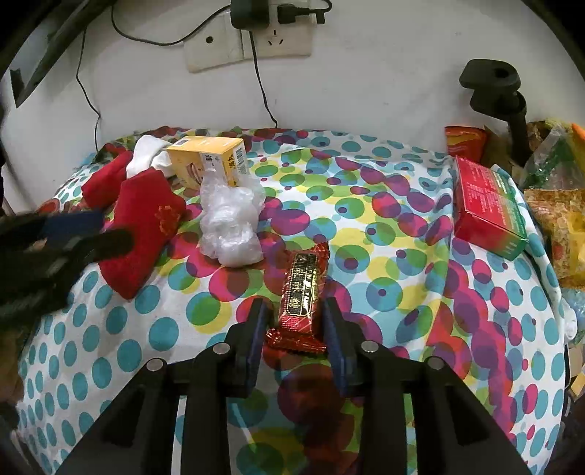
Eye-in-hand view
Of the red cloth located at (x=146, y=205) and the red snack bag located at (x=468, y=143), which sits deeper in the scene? the red snack bag
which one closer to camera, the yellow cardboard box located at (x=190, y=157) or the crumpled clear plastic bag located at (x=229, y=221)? the crumpled clear plastic bag
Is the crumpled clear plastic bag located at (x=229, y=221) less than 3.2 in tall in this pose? yes
